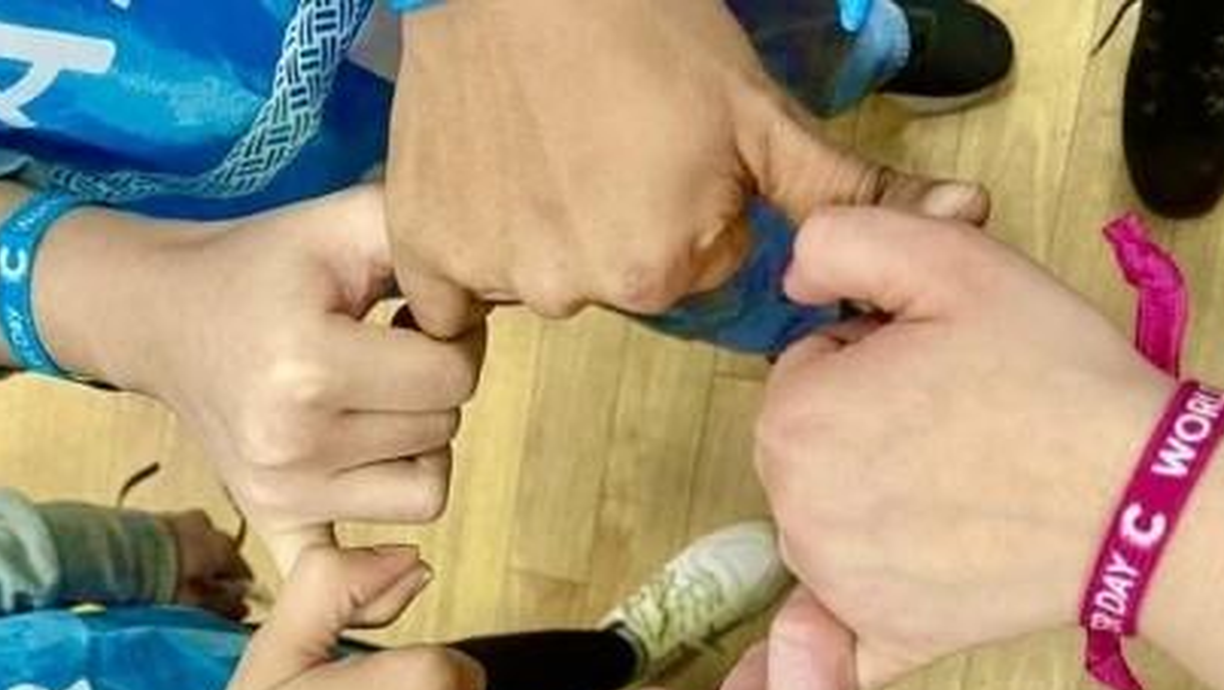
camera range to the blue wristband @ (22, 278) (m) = 0.79
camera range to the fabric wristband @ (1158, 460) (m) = 0.63
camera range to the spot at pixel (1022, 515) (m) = 0.65
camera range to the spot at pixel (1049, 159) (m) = 1.14
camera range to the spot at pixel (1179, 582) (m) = 0.64
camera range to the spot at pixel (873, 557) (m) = 0.68
